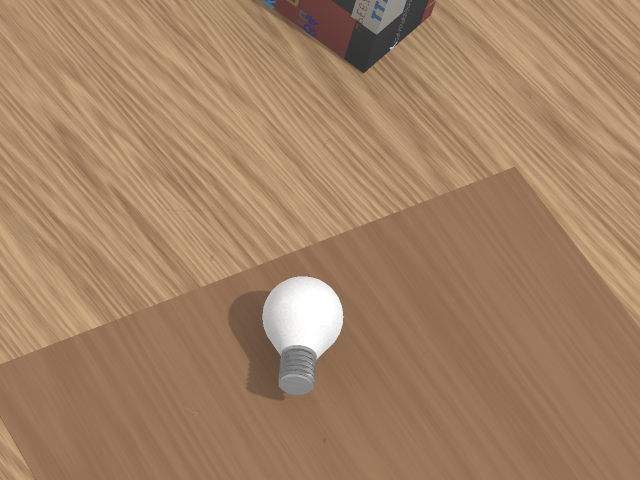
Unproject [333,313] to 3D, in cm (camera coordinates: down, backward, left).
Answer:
(2.8, -70.7, -0.5)

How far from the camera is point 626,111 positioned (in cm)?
84.2

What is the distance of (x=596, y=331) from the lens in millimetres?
762

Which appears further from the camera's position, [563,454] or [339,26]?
[339,26]

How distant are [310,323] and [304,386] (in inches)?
0.95

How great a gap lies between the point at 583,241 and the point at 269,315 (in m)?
0.159

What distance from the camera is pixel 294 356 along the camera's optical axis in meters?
0.698

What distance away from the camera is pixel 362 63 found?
81.9 cm

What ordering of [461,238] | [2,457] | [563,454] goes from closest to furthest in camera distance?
1. [2,457]
2. [563,454]
3. [461,238]

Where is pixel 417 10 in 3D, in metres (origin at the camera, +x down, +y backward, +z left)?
(-0.104, -0.830, -0.044)

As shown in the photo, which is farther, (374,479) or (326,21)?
(326,21)

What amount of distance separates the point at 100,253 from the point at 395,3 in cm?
17.3

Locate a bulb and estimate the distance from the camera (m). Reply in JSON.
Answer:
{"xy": [301, 328], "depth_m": 0.701}

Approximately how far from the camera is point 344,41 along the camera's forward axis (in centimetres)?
81.8

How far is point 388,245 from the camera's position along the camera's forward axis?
767mm

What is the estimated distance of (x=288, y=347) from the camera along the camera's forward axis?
70.1 cm

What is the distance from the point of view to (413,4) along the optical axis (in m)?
0.819

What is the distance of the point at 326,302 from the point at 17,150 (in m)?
0.151
